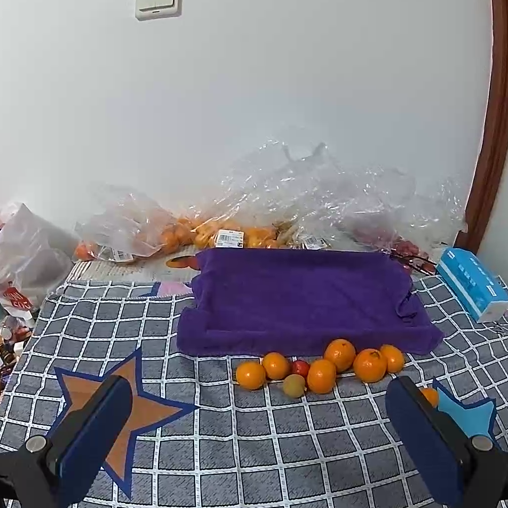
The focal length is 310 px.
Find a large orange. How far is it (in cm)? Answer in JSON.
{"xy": [370, 364], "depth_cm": 34.9}
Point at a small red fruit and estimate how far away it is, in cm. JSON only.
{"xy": [299, 366], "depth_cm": 35.9}
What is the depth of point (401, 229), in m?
0.628
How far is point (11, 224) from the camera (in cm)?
44.5
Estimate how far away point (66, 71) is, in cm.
40.4
